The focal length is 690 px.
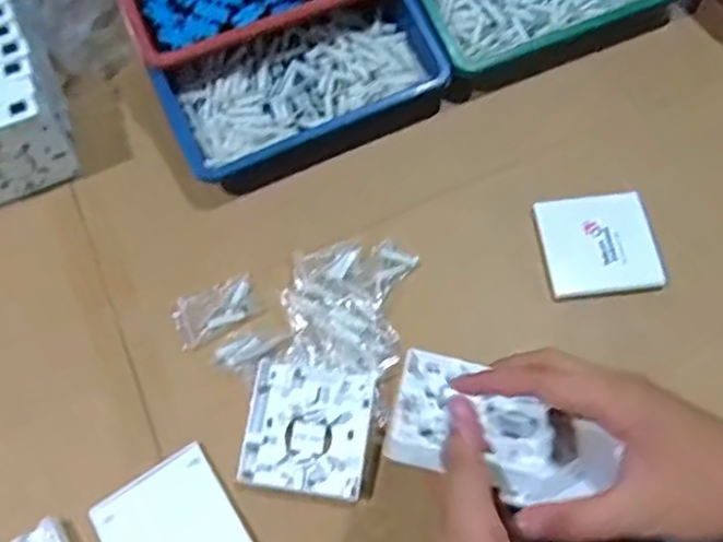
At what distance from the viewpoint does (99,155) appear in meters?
0.612

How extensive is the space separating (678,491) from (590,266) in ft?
0.741

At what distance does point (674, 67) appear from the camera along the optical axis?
25.51 inches

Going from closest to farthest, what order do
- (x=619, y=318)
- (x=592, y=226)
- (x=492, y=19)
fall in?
(x=592, y=226) → (x=492, y=19) → (x=619, y=318)

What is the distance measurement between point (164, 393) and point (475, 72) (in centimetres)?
36.6

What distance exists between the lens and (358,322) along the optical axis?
1.704 ft

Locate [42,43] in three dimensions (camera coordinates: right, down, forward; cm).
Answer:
(-29.4, -21.0, 63.8)

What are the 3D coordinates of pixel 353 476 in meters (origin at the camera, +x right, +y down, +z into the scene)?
(-0.006, 0.143, 0.479)

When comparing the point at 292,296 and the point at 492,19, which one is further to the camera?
the point at 492,19

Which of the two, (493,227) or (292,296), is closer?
(292,296)

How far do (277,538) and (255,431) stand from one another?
0.074 metres

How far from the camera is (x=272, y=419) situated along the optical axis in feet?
1.634

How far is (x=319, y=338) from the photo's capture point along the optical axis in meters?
0.519

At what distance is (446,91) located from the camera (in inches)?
23.73

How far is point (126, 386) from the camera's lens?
0.530 metres

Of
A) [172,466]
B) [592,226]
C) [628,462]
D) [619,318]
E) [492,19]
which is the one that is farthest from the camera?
[619,318]

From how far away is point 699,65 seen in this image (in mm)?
633

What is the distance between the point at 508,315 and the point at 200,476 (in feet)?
1.298

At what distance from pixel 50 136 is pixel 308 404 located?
0.982ft

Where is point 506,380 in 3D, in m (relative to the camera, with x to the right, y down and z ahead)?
(0.079, 0.060, 0.380)

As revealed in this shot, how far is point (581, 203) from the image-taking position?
0.557 meters

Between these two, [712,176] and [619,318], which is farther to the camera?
[619,318]

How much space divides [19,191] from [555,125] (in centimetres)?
51.6
